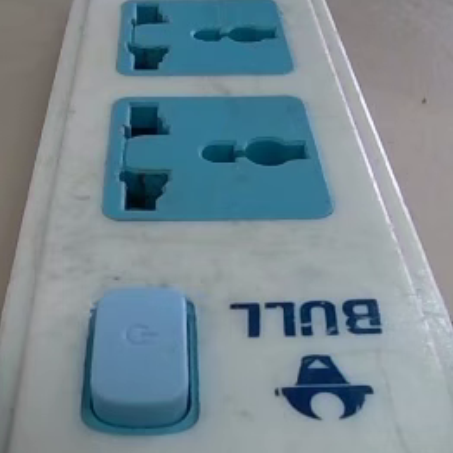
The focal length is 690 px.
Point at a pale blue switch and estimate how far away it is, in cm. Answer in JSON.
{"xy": [139, 377], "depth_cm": 7.5}
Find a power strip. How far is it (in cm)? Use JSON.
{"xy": [236, 431], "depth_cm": 7.4}
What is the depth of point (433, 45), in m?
0.207
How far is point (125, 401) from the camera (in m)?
0.073
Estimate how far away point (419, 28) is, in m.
0.215
